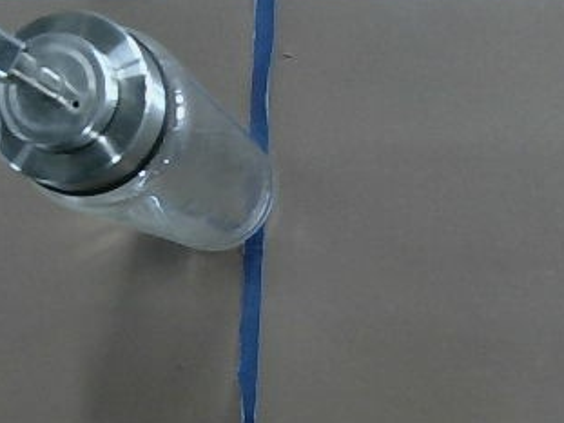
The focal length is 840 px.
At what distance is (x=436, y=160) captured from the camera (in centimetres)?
39.2

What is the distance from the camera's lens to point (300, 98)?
1.331 feet

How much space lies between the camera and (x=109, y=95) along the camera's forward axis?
24.0 centimetres

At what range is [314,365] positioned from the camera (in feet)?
1.279

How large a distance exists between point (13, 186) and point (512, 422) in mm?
266

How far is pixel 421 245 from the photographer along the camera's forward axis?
0.388m

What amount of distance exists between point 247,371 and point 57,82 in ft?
0.657

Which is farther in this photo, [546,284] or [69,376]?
[69,376]

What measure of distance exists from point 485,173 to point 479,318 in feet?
0.221

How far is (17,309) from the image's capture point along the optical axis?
0.416 m

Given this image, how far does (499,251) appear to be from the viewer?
1.254 ft

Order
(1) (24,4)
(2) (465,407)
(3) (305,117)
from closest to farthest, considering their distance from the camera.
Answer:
(2) (465,407) < (3) (305,117) < (1) (24,4)

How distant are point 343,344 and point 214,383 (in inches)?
2.53

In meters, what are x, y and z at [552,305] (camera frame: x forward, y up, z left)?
(0.376, -0.043, -0.123)

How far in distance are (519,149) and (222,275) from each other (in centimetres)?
15.2

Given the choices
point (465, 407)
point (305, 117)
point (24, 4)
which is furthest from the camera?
point (24, 4)

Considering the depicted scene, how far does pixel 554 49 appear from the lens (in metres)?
0.388

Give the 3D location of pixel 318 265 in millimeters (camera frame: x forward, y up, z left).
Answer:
(395, -26, -17)

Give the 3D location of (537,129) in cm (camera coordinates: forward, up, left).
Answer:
(38.6, 3.8, -11.8)

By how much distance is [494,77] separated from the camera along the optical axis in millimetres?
392

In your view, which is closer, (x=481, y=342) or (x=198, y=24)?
(x=481, y=342)

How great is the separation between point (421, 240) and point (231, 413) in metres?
0.121
